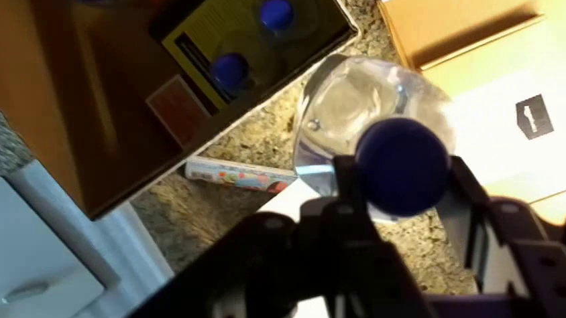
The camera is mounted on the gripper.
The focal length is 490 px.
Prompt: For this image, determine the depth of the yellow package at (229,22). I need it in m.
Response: 0.633

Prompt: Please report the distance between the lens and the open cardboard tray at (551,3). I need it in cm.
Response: 59.0

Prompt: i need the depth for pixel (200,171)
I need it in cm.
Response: 70.0

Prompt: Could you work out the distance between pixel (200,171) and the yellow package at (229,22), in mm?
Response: 210

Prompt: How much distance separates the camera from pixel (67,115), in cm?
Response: 54.1

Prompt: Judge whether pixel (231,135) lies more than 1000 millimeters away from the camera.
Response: no

